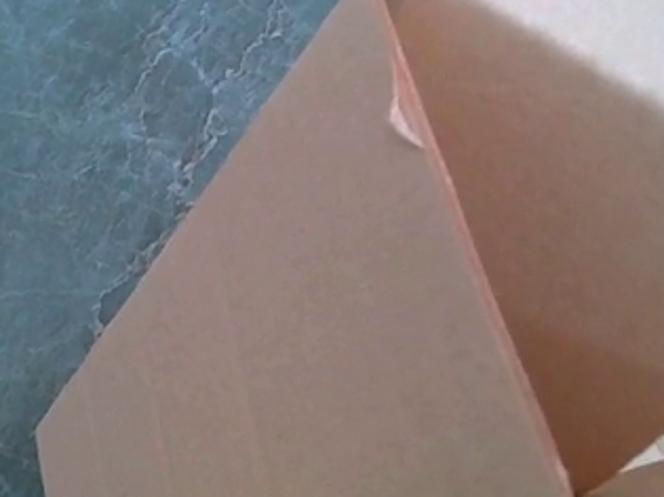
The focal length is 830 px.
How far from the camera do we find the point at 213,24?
21.2 centimetres

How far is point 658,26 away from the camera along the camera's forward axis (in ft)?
0.255

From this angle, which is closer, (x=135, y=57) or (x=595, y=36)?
(x=595, y=36)

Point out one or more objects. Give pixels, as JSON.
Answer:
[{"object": "paper box", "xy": [348, 392]}]

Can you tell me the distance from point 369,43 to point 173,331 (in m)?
0.046

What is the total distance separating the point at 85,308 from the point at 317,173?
101mm

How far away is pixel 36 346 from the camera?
15.3cm

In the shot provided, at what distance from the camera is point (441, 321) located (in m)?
0.064

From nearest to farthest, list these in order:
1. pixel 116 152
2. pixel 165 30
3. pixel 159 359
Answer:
1. pixel 159 359
2. pixel 116 152
3. pixel 165 30

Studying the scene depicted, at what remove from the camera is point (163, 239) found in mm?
179

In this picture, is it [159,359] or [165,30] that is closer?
[159,359]

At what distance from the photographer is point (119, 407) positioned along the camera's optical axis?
0.374 feet

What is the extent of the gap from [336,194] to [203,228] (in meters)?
0.024

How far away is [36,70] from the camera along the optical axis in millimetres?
176

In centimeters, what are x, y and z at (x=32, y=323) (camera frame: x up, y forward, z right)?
(-1.5, 15.5, -5.8)

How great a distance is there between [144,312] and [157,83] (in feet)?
0.330

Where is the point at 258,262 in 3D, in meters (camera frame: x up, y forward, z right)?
(-0.001, 0.083, -0.008)

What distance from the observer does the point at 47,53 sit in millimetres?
179
